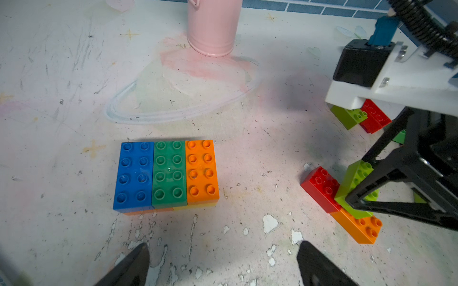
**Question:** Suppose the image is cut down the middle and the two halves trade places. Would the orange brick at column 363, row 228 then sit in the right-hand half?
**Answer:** No.

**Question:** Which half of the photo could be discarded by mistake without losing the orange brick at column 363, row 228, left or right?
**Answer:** Left.

